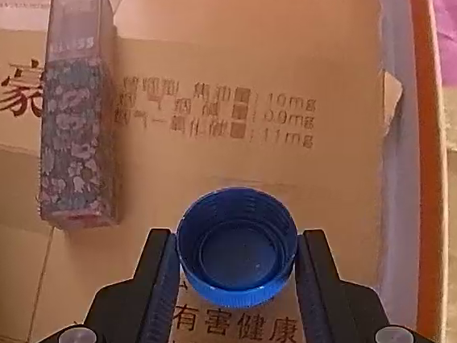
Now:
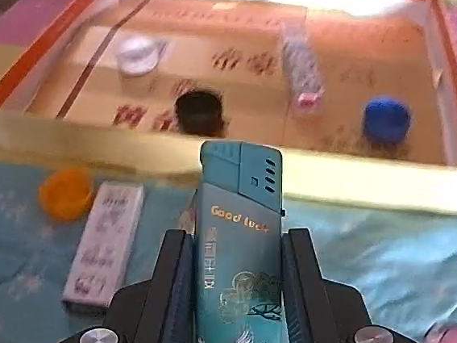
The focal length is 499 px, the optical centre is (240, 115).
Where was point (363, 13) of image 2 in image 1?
out of view
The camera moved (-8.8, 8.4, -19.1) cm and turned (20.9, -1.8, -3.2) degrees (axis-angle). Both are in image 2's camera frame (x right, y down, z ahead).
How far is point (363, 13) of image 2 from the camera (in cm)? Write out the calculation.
Match in image 1: out of view, so can't triangulate
Depth ≈ 42.4 cm
